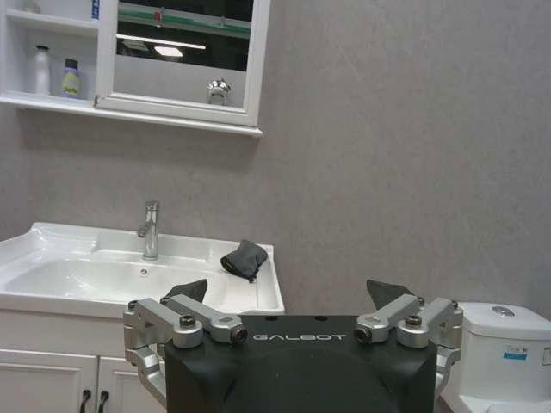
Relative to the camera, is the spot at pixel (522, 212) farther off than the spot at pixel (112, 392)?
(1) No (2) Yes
2
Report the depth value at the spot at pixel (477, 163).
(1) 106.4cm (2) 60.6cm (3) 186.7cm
1
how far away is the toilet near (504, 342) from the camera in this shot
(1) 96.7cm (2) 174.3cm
1
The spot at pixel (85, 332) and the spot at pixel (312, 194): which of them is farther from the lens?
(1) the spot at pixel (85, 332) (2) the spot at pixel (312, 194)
2
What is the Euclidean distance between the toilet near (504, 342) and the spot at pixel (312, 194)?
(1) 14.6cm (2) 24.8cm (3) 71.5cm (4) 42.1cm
3
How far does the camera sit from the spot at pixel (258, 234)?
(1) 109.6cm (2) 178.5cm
1
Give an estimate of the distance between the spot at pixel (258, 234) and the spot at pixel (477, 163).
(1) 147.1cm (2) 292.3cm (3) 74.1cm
3
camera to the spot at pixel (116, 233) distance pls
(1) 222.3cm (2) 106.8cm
2
